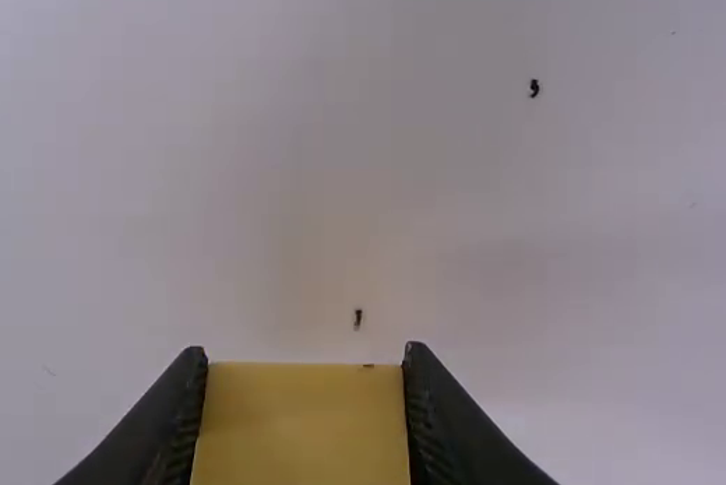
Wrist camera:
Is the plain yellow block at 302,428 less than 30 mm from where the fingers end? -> yes
